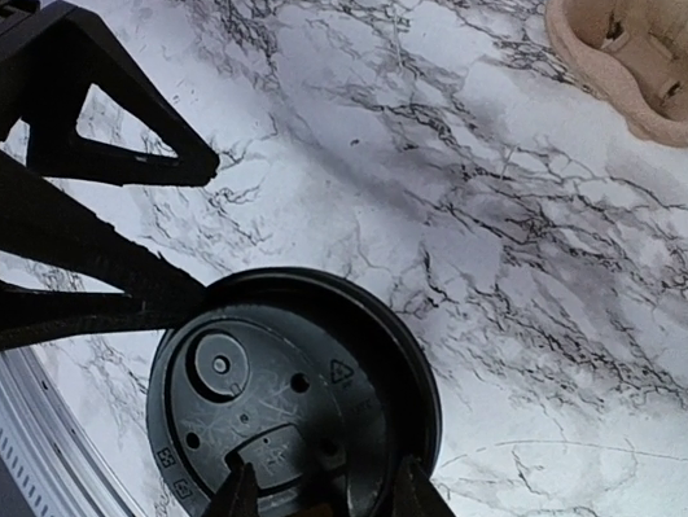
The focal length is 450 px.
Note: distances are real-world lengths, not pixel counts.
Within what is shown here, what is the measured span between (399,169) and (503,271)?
7.8 cm

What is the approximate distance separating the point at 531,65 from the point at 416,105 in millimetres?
73

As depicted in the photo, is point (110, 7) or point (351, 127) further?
point (110, 7)

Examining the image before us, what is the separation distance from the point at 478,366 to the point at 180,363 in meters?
0.150

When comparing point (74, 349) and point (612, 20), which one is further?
point (74, 349)

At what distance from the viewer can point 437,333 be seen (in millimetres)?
220

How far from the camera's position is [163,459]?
115 millimetres

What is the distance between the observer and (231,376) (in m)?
0.112

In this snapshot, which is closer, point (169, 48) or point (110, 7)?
point (169, 48)

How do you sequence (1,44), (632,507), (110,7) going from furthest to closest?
(110,7) > (632,507) > (1,44)

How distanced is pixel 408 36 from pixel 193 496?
26.0cm

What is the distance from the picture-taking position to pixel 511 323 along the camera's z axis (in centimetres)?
21.0

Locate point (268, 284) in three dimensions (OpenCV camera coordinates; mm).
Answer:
(-20, 7, 120)

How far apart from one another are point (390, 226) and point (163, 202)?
0.504 ft

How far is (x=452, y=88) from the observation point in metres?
0.237

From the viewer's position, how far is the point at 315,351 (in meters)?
0.104

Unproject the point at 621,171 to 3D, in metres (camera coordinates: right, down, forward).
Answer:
(0.147, -0.046, 0.204)

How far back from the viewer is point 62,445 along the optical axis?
0.284m

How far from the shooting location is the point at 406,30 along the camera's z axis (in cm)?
25.1

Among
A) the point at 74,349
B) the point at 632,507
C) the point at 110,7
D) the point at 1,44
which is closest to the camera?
the point at 1,44

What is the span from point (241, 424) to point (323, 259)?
141 millimetres

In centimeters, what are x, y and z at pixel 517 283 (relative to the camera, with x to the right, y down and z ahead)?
(8.7, 1.2, 21.3)

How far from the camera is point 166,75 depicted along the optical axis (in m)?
0.303
